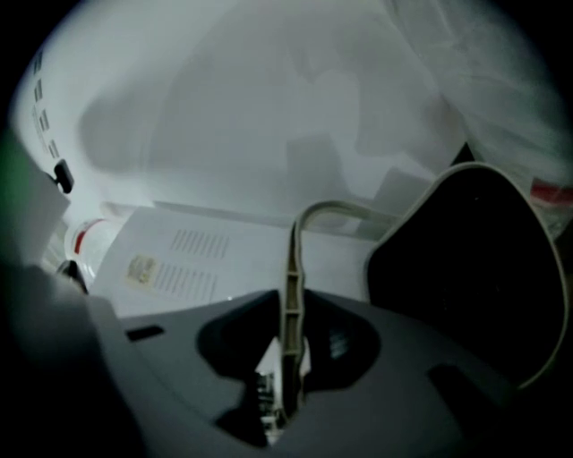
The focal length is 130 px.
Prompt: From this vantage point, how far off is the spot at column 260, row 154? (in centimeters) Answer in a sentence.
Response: The estimated depth of the spot at column 260, row 154 from the camera is 20 cm.

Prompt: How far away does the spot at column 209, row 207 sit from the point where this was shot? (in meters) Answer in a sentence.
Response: The spot at column 209, row 207 sits 0.30 m from the camera.

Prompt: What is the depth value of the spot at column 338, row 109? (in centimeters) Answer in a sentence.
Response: Relative to the camera, the spot at column 338, row 109 sits at a depth of 14 cm.

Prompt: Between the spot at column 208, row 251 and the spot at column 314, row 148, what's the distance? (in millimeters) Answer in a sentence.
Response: The distance separating the spot at column 208, row 251 and the spot at column 314, row 148 is roughly 296 mm.

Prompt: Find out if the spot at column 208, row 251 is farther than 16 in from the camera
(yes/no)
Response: no

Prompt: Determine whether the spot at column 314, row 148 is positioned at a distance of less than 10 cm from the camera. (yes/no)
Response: no

